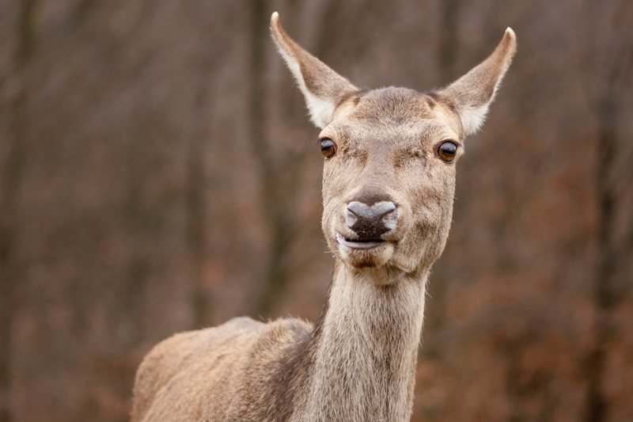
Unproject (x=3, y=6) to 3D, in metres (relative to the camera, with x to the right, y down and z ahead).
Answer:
(-5.06, -3.30, 18.87)

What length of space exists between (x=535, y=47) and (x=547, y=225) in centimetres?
272

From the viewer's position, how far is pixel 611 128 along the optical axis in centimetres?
1739

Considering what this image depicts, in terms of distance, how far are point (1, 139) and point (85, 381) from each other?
4100 millimetres

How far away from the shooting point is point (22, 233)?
18.8 metres

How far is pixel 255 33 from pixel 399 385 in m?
13.5

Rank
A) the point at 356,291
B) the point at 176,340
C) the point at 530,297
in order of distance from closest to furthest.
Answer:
the point at 356,291, the point at 176,340, the point at 530,297

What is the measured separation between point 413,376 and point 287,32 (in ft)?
42.4

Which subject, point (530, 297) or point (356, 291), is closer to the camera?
point (356, 291)

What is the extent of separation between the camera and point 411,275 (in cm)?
701

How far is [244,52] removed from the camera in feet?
63.5

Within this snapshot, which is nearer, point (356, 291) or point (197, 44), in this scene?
point (356, 291)

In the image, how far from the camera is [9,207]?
61.7ft

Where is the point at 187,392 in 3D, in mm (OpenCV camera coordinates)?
(-979, 1371, 8836)

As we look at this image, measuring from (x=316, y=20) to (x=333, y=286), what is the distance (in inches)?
493

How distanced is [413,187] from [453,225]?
11540 mm

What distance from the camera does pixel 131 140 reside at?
18.8 m

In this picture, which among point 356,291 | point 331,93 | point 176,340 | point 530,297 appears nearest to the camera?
point 356,291

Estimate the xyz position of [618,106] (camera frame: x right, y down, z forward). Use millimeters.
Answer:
(4482, -1551, 17344)

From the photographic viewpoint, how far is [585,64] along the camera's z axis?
17.6 metres

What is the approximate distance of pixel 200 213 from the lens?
1905cm

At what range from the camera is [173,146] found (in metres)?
18.9
